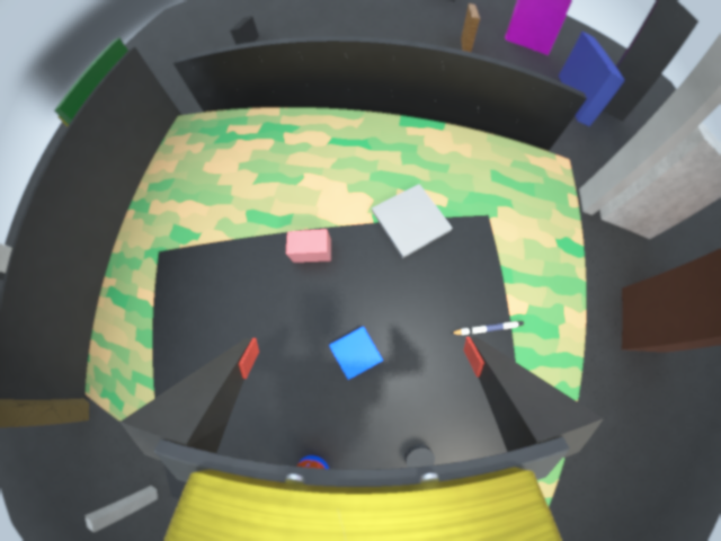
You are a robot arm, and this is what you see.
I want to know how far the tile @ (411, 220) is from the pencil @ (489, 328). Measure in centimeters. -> About 18.8 cm.
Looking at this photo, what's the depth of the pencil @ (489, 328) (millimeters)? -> About 350 mm.
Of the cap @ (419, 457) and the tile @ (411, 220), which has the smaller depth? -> The cap.
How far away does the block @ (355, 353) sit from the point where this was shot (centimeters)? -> About 31.4 cm.
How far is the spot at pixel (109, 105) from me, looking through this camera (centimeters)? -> About 31.4 cm.
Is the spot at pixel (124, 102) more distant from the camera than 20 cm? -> Yep.
